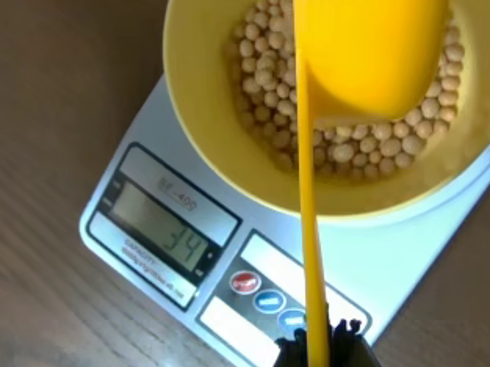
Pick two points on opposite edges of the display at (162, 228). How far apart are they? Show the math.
Actual size ≈ 5.0 cm
Edge pixels: (119, 196), (199, 256)
Size in pixels = √((199 - 119)² + (256 - 196)²) = 100 px
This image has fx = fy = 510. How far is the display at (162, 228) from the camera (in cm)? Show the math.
Depth = focal length · actual size / size in pixels = 510 · 5.0 / 100 = 25.5 cm
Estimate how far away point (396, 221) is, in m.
0.22
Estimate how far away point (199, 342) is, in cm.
26.0
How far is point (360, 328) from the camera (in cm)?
22.4
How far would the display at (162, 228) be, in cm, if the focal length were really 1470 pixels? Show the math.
Depth = focal length · actual size / size in pixels = 1470 · 5.0 / 100 = 73.5 cm
